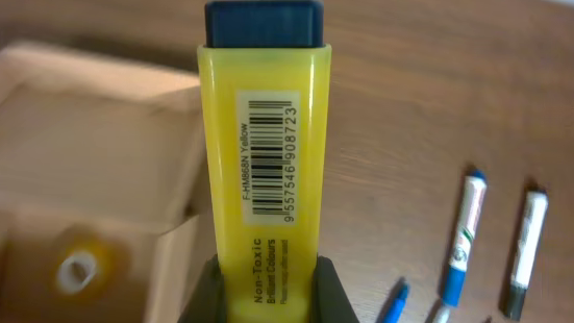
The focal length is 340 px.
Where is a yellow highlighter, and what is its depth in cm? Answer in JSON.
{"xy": [264, 57], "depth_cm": 6.0}
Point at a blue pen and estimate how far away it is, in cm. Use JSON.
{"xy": [391, 319], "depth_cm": 34.5}
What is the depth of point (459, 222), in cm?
35.0
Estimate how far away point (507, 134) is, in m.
0.362
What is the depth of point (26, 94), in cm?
31.8
